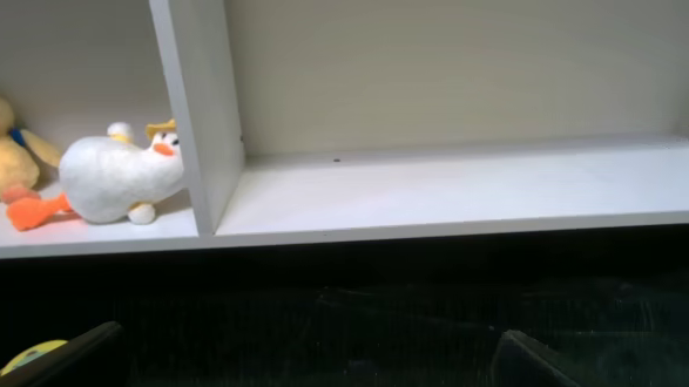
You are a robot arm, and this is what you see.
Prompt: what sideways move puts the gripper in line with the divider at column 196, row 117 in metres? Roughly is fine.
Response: Left by 0.09 m.

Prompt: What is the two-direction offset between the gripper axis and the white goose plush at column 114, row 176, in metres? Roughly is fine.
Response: Left by 0.17 m / down by 0.05 m.

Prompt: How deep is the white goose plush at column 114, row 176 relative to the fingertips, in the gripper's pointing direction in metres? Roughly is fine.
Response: 0.22 m.

